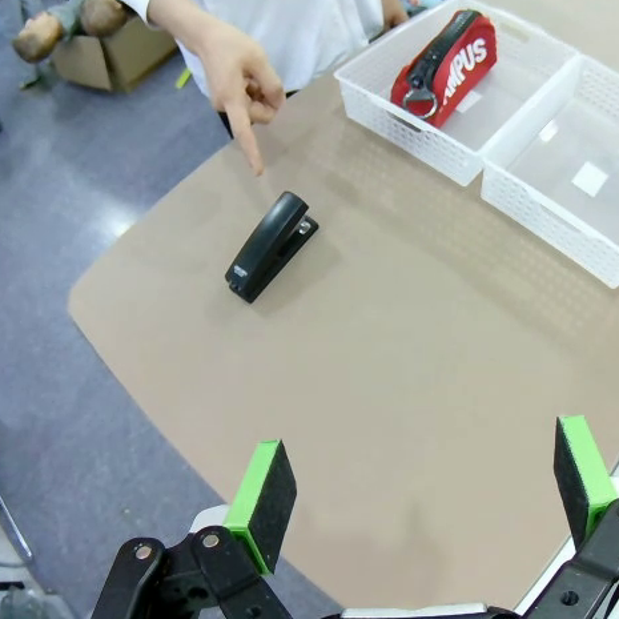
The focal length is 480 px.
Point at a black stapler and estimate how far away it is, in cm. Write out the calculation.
Pixel: (286, 226)
Edges: (234, 292), (306, 203)
Apparent span = √((306 − 234)² + (292 − 203)²) = 114 px
Physical span ≈ 11.9 cm
Depth = focal length × physical span ÷ apparent span = 480 × 11.9 ÷ 114 = 50.1 cm
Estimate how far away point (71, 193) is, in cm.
173.4
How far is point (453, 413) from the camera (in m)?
0.460
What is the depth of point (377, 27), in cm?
79.5
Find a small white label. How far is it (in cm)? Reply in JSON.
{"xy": [591, 176], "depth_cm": 57.8}
